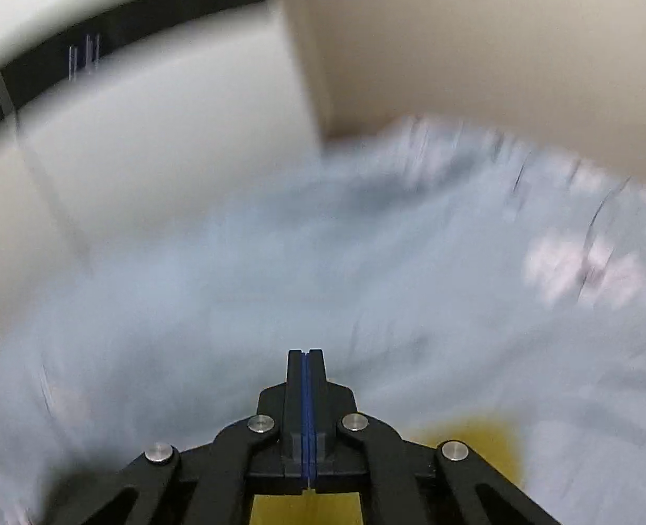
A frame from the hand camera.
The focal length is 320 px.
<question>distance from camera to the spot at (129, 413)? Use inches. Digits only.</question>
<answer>11.8</answer>
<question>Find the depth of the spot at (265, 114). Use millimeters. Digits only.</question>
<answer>1105</answer>
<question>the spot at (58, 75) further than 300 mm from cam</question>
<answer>yes</answer>
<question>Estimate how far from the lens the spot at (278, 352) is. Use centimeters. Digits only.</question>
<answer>34.7</answer>
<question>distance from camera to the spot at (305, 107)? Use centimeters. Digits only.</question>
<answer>122.1</answer>
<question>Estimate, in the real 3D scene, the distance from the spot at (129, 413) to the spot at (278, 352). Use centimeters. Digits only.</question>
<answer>19.8</answer>
